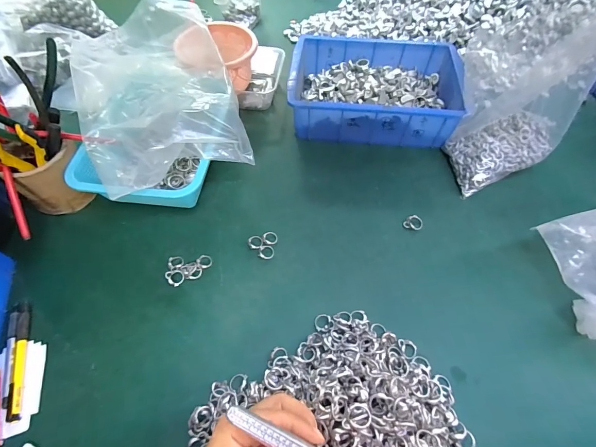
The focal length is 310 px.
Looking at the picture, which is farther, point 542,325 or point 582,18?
point 582,18

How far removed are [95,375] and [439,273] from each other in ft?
1.491

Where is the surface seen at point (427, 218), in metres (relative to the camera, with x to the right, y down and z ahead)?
(0.199, -0.008, 0.474)

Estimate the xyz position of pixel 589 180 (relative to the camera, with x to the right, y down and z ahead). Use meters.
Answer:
(0.485, -0.072, 0.514)

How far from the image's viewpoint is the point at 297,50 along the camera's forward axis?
562 millimetres

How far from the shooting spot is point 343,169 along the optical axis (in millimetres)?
539

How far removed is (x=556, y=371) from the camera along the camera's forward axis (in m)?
0.362

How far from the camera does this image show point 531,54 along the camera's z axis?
65.2 cm

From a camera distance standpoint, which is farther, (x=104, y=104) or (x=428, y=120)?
(x=428, y=120)

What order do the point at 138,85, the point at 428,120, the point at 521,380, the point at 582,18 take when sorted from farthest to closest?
1. the point at 582,18
2. the point at 428,120
3. the point at 138,85
4. the point at 521,380

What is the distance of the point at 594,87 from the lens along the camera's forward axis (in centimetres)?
62.2

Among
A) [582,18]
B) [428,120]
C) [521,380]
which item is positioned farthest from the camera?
[582,18]

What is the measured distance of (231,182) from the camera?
1.704 ft

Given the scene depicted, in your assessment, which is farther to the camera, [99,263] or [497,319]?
[99,263]

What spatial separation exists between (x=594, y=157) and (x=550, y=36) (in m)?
0.305

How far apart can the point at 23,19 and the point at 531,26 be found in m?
1.015

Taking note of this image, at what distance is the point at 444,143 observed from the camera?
53.8cm

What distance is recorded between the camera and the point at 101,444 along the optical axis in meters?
0.324

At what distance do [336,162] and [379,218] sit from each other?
134mm

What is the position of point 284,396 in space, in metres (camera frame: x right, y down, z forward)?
(-0.012, 0.150, 0.267)

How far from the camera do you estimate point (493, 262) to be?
43.6 centimetres

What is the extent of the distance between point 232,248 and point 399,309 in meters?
0.247

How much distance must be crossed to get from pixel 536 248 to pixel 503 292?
101mm
